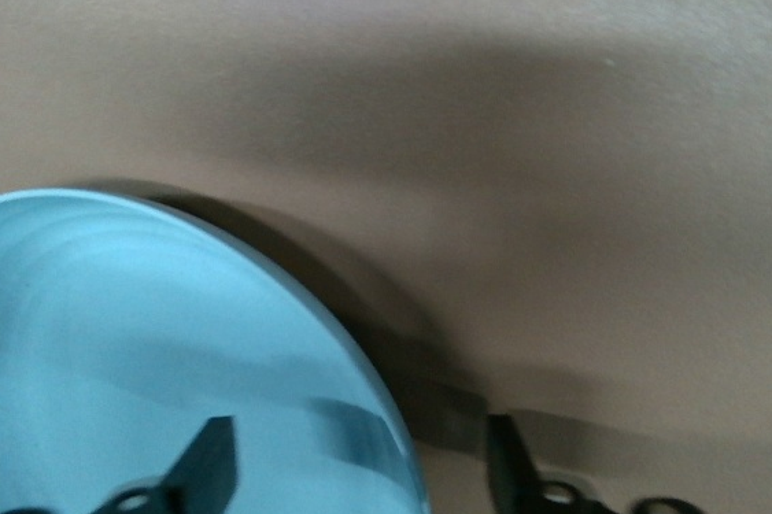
Where does the light blue plate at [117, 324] sit, left or right, with respect to the gripper?
left
How far above or below the gripper's pointing line is the light blue plate in the wrist camera image? Answer in millimetres. Roughly is fine.
28 up
Robot self-check: advance 9.5 millimeters in gripper direction; still short of the light blue plate?
yes
